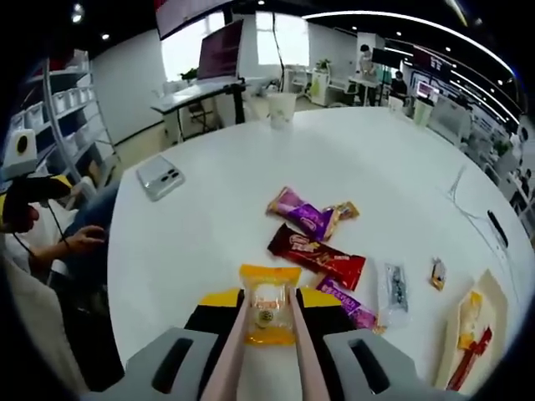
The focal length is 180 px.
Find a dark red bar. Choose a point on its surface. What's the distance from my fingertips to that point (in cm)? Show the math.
Where the fingertips would meet: pixel (285, 279), depth ~ 12.8 cm
Dark red bar: pixel (318, 256), depth ~ 15.8 cm
Ahead = object depth - fingertip depth = 15.8 - 12.8 = 3.0 cm
Right of the fingertips ~ 3.4 cm
Down from the fingertips ~ -0.9 cm
Total distance = sqrt(ahead**2 + right**2 + down**2) = sqrt(3.0**2 + 3.4**2 + (-0.9)**2) = 4.6 cm
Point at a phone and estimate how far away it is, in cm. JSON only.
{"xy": [158, 177], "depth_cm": 26.7}
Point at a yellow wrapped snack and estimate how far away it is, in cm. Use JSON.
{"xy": [267, 304], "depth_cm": 11.2}
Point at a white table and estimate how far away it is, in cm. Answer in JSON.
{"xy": [201, 226], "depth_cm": 20.4}
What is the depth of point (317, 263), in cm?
15.4
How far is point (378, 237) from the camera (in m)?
0.18
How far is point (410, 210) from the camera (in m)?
0.20
